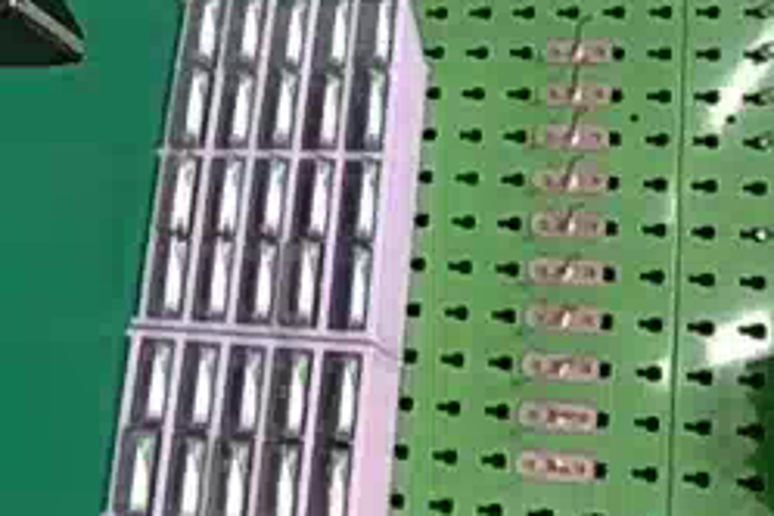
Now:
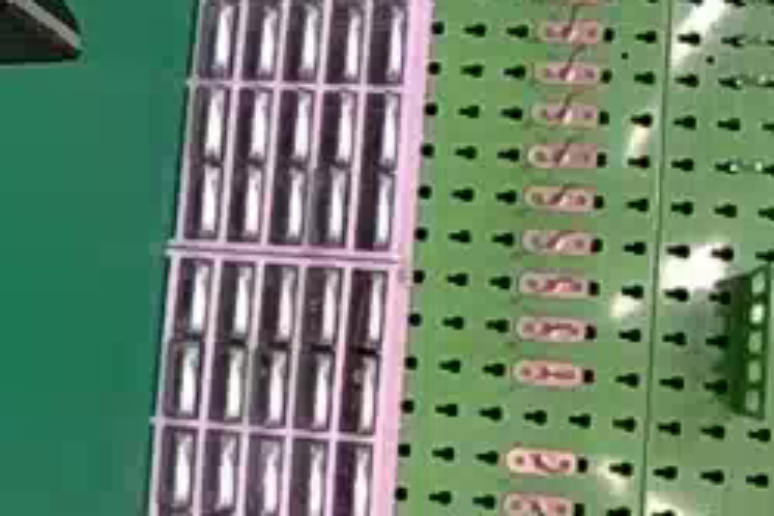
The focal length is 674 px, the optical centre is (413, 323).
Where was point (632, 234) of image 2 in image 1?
[647, 309]
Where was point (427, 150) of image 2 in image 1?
[421, 220]
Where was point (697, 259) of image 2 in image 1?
[723, 337]
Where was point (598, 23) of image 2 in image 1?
[604, 84]
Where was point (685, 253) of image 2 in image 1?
[708, 330]
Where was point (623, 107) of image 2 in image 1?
[634, 171]
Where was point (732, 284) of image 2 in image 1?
[764, 365]
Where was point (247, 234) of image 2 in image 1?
[212, 312]
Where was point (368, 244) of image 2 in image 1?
[342, 323]
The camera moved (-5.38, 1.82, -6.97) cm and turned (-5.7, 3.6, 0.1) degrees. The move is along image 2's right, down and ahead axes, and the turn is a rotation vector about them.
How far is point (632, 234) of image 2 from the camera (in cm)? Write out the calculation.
Match in image 1: (647, 309)
Lens distortion: small
Corrected for the turn = (647, 309) rotated by (5.7, -3.6, -0.1) degrees = (602, 242)
Parallax in x = 602 − 632 = -30 px
Pixels from centre = 602 − 413 = 189 px
Depth = (focal length × move right − pixels from centre × move ahead) / parallax = (674 × (-5.38) − 189 × (-6.97)) / (-30) = (-3626.12 − (-1317.33)) / (-30) = -2308.79 / (-30) = 77.0 cm
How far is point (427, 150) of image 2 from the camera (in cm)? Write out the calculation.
Match in image 1: (421, 220)
Lens distortion: small
Corrected for the turn = (421, 220) rotated by (5.7, -3.6, -0.1) degrees = (378, 150)
Parallax in x = 378 − 427 = -49 px
Pixels from centre = 378 − 413 = -35 px
Depth = (focal length × move right − pixels from centre × move ahead) / parallax = (674 × (-5.38) − (-35) × (-6.97)) / (-49) = (-3626.12 − 243.95) / (-49) = -3870.07 / (-49) = 79.0 cm
